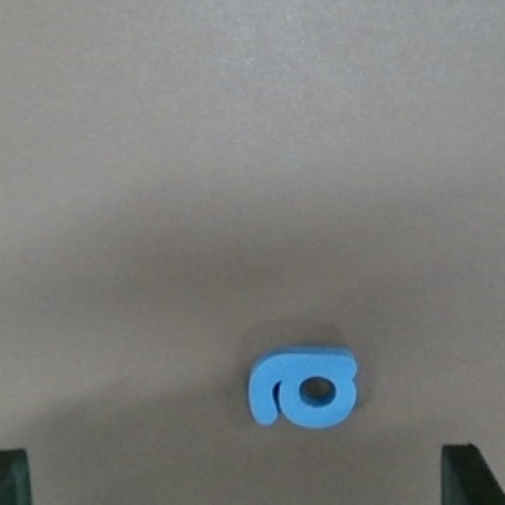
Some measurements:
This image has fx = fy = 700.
Q1. will need to grip the small blue letter located at (276, 381), how wide is it
A1. About 3.4 cm.

